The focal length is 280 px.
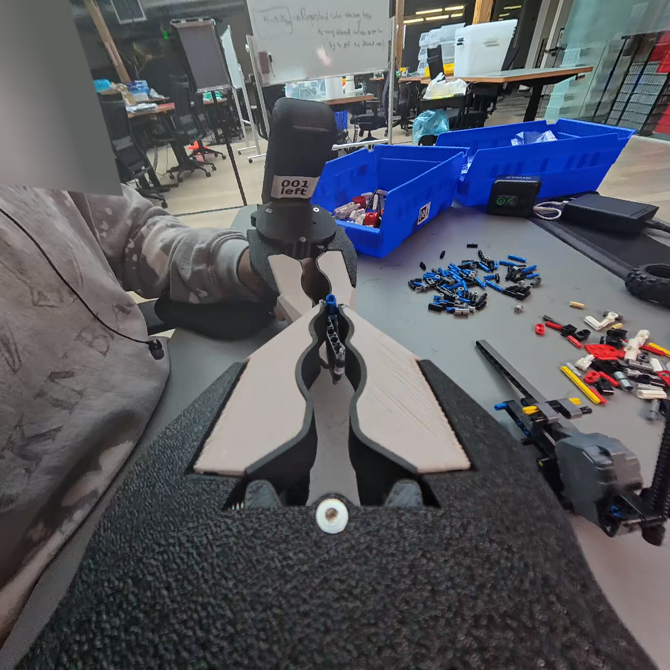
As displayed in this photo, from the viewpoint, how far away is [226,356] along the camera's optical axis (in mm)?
323

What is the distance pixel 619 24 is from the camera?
11.788 feet

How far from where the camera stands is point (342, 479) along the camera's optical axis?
0.212 meters

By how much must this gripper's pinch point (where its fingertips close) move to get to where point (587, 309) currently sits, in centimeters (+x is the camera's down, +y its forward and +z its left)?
(-1.5, 16.8, -28.9)

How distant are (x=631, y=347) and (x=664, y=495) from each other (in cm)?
19.1

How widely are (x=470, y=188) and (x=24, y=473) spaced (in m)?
0.701

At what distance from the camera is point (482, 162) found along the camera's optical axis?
1.692 ft

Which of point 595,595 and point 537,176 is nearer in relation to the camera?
point 595,595

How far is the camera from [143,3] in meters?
4.481

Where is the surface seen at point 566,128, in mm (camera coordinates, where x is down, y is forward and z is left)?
(-471, 642, -528)

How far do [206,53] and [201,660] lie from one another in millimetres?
2571

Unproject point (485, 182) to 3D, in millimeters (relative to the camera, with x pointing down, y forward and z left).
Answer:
(-294, 541, -289)

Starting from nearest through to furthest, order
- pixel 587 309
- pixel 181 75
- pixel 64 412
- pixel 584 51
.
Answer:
1. pixel 64 412
2. pixel 587 309
3. pixel 181 75
4. pixel 584 51

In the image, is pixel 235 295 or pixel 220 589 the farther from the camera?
pixel 235 295

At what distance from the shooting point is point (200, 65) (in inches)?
68.54

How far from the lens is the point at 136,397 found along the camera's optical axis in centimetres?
25.7

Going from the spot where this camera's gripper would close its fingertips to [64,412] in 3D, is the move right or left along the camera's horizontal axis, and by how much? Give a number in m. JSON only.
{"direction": "left", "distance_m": 0.207}

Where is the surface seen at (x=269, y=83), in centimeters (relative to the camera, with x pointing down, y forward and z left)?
(-173.5, 194.2, 45.5)

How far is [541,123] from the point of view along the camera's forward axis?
2.140ft

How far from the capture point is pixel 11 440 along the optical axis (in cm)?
18.1

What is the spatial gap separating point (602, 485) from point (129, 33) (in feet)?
24.955

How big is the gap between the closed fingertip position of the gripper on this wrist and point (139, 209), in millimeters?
359

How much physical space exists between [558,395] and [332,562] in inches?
11.00

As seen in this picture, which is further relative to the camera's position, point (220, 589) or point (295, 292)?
point (295, 292)

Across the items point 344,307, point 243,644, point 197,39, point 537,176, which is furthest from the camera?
point 197,39

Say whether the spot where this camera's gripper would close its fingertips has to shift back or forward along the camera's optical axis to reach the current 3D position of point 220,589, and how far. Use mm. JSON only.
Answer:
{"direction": "back", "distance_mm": 110}

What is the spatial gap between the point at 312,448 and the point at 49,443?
23.5 cm
